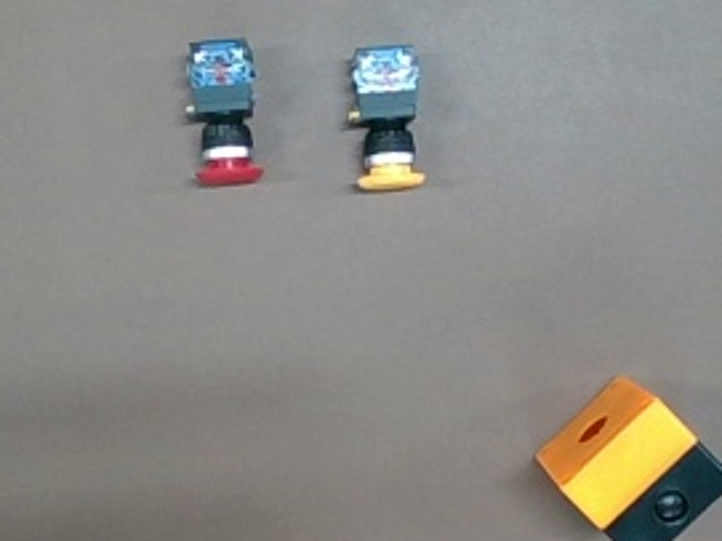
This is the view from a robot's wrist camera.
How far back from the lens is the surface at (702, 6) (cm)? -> 60.9 centimeters
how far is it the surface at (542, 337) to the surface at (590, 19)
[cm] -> 18.6 centimeters
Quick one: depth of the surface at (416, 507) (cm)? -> 62.7 centimeters
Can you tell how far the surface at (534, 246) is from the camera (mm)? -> 617 millimeters
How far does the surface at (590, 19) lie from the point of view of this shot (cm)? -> 60.7 centimeters
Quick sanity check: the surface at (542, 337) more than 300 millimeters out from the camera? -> Yes
